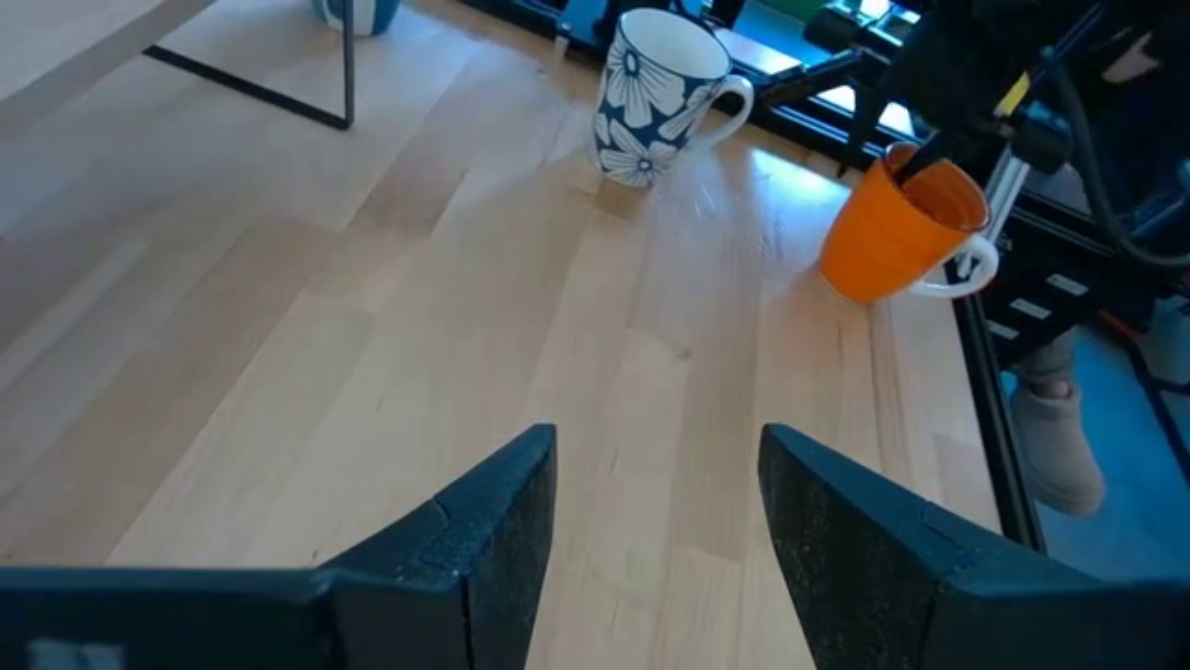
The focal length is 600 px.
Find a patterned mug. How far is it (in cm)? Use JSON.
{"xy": [666, 67], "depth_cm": 40.6}
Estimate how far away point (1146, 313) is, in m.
2.42
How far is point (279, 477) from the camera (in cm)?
28.4
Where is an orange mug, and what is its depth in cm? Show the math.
Location: (902, 226)
Edge pixels: (901, 143), (911, 290)
Apparent size = √((911 - 901)² + (290 - 143)²) = 147 px
Physical size ≈ 11.2 cm
Distance = focal length · physical size / apparent size = 600 · 11.2 / 147 = 45.7 cm
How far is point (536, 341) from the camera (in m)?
0.38
